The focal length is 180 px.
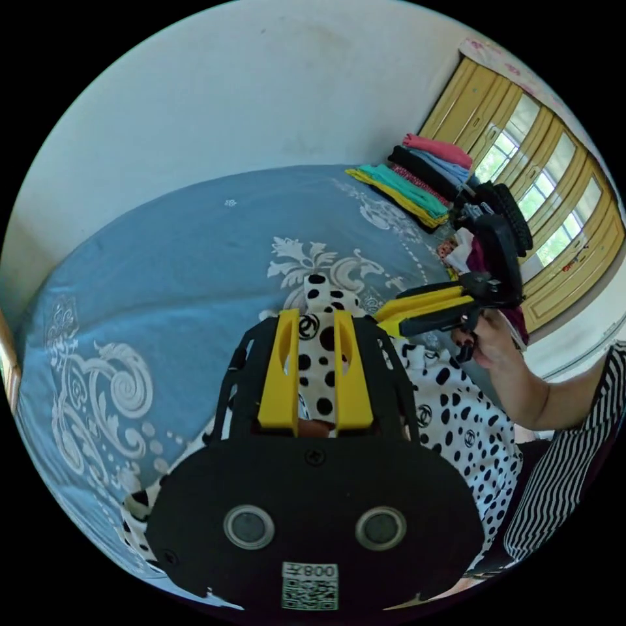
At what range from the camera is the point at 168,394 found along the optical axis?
5.09 inches

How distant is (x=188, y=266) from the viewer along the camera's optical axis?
18.8 cm

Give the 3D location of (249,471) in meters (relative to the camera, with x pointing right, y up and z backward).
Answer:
(-0.020, -0.046, -0.041)

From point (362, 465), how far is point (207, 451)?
5.1cm

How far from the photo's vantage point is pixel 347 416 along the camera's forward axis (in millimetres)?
64

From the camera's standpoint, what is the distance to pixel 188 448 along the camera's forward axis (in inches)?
4.19

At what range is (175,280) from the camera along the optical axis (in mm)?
175

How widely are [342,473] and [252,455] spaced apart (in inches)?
1.11

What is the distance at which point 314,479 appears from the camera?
0.041m

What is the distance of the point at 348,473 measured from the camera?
0.138ft

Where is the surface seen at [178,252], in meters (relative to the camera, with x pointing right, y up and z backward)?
(-0.181, 0.087, -0.191)

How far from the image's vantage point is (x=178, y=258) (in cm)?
18.7

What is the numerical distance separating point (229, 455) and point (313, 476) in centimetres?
2.7

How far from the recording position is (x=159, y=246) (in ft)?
0.597

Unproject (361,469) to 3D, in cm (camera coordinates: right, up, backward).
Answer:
(1.4, -4.5, -4.3)

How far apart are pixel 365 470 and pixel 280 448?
27 millimetres
